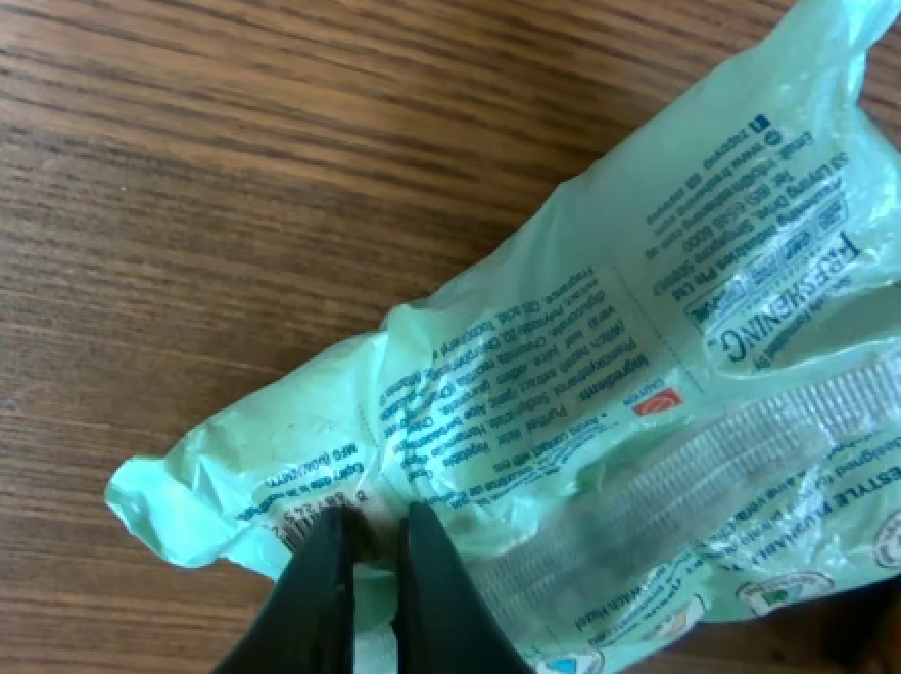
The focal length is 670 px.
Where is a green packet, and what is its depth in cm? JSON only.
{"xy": [679, 405], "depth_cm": 8.1}
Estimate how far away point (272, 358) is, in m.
0.111
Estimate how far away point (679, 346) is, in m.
0.078
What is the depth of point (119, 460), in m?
0.112
